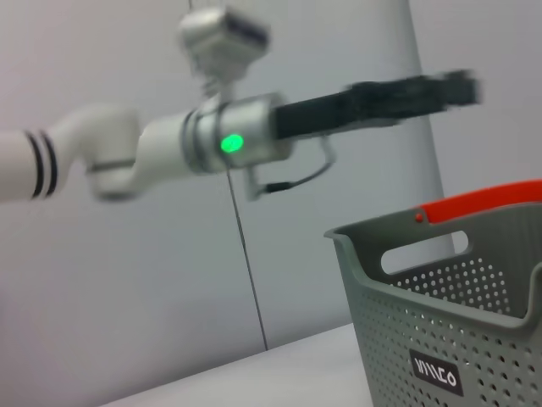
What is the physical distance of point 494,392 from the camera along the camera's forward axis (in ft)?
1.018

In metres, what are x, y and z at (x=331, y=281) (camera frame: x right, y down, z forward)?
(0.091, 0.128, 0.864)

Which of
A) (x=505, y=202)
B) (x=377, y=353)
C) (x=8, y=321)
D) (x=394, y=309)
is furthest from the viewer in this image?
(x=8, y=321)

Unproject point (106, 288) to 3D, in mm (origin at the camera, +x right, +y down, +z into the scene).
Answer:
(-252, 123, 761)

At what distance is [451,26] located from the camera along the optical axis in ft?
2.509

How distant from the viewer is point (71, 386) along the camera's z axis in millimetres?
746

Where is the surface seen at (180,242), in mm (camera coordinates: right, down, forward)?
(-149, 59, 792)

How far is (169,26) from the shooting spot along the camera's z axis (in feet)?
2.535

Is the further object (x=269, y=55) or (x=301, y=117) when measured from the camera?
(x=269, y=55)

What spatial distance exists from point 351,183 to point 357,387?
36.3 cm

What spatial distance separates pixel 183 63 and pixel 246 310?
1.306 ft

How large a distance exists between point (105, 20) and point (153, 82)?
0.107m

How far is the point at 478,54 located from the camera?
2.380 ft

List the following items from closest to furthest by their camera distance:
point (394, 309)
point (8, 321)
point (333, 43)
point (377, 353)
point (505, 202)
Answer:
point (394, 309), point (377, 353), point (505, 202), point (8, 321), point (333, 43)

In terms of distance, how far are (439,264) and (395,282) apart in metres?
0.058

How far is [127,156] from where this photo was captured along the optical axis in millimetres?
511

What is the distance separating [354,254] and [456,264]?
7.37 inches

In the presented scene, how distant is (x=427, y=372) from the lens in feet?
1.244

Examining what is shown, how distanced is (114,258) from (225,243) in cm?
16.7

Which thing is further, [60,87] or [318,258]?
[318,258]

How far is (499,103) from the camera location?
711 millimetres

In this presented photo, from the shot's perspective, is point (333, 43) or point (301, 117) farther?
point (333, 43)

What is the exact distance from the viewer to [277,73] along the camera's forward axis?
2.702 feet
